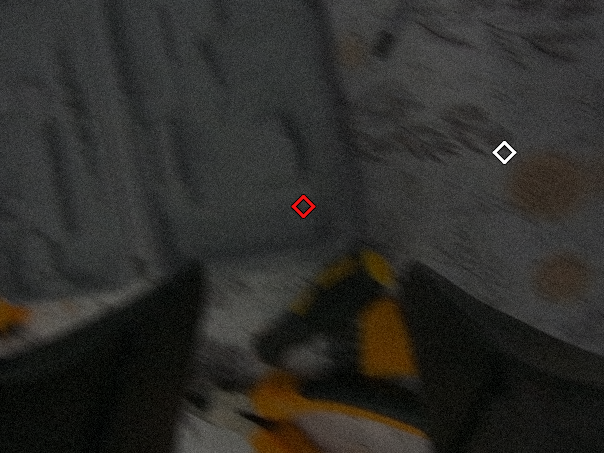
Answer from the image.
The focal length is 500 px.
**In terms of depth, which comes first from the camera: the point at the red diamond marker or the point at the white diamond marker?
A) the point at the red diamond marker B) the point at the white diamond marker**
B

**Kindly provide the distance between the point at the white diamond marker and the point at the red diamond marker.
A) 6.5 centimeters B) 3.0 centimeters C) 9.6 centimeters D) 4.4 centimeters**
C

